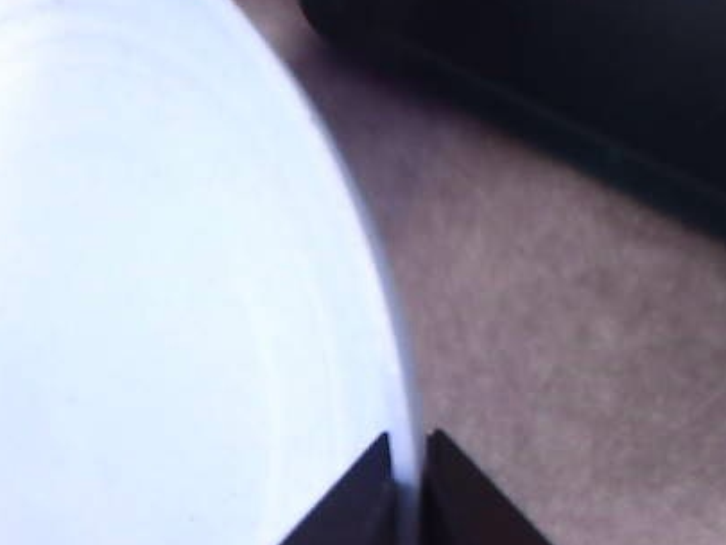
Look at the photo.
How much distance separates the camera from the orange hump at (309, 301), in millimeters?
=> I can't find the orange hump in this picture.
Farther one, the spot at pixel (692, 83) or the spot at pixel (183, 467)?
=> Looks like the spot at pixel (692, 83).
Tell me the distance from the viewpoint to the light-blue plate at (72, 318). Give it in millimeters.
=> Looks like 173 mm.
